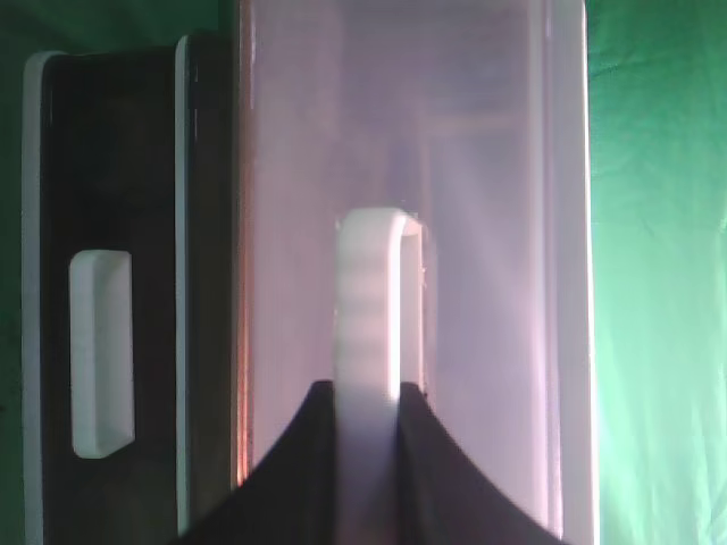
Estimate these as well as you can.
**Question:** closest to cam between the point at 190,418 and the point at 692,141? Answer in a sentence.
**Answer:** Depth-wise, of the point at 190,418 and the point at 692,141, the nearer is the point at 190,418.

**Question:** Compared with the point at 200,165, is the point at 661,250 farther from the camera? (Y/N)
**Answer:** Y.

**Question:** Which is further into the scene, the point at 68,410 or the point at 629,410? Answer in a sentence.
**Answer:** Comparing the point at 629,410 and the point at 68,410, the more distant object is the point at 629,410.

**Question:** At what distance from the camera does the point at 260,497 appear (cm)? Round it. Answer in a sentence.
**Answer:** In this image, the depth of the point at 260,497 is roughly 7 cm.

